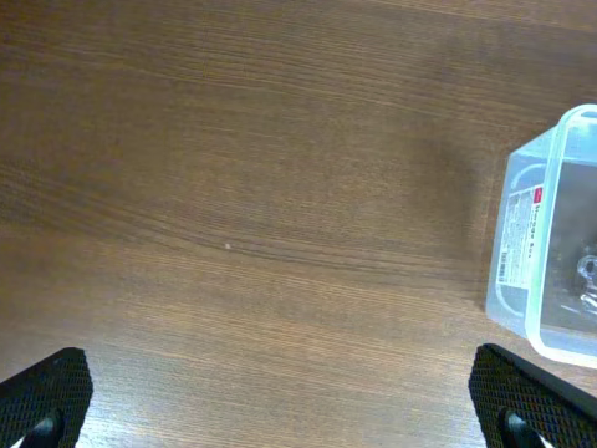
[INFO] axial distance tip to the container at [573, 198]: 28 centimeters
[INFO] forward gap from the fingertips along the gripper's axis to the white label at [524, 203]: 23 centimeters
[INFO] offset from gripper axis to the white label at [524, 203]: right: 19 centimeters; down: 5 centimeters
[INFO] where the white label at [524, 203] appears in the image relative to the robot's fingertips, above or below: above
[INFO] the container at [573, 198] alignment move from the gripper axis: right: 28 centimeters; down: 7 centimeters
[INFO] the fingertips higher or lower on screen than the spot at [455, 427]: higher
